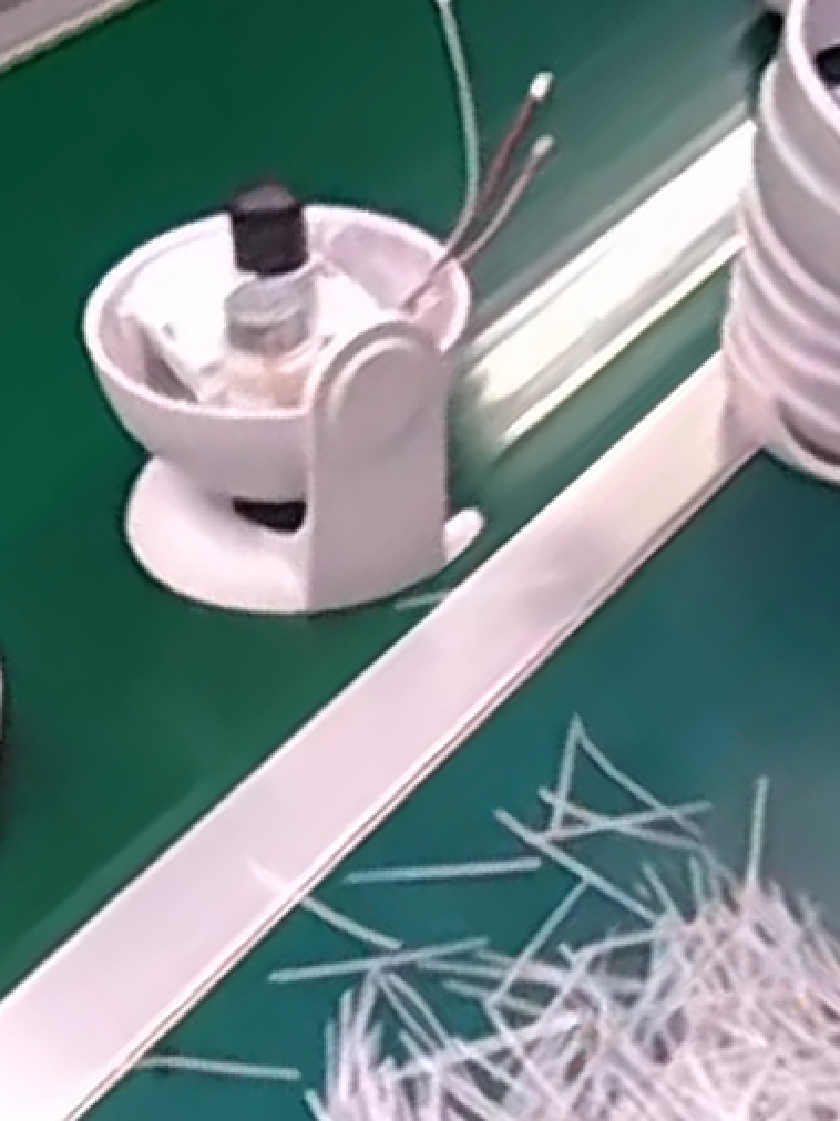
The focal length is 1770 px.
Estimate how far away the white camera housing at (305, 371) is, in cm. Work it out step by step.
Opposite edges: (275, 183), (275, 613)
True size ≈ 13.8 cm
Apparent size = 613 - 183 = 430 px
Distance = focal length * true size / apparent size = 1770 * 13.8 / 430 = 56.8 cm
